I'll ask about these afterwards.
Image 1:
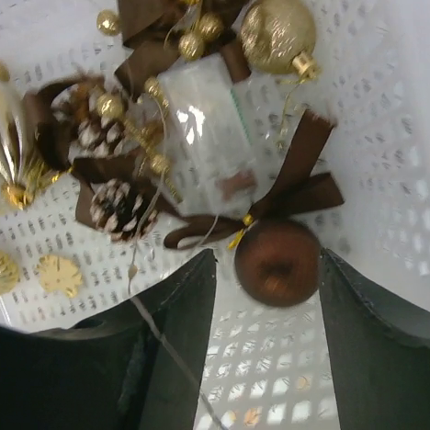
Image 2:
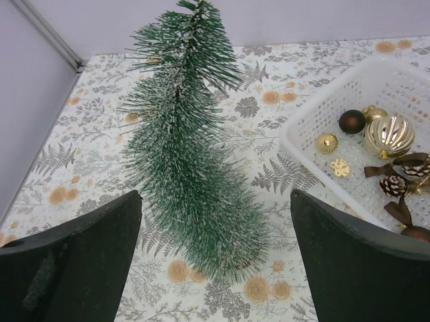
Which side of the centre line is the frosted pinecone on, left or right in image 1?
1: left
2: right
1
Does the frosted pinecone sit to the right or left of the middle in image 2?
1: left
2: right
2
